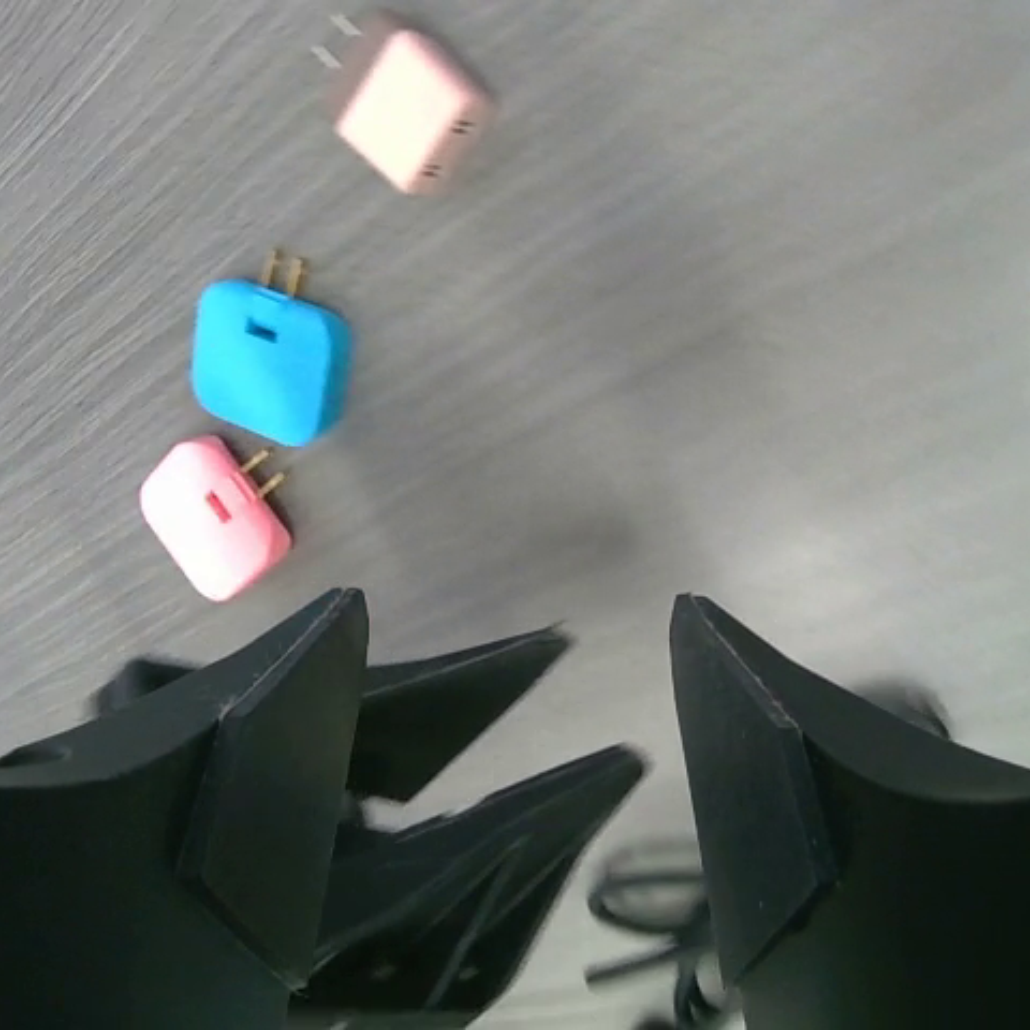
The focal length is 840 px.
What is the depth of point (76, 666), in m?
0.46
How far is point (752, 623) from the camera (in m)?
0.30
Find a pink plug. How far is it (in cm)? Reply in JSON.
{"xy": [410, 108], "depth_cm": 27.3}
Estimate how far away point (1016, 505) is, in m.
0.26
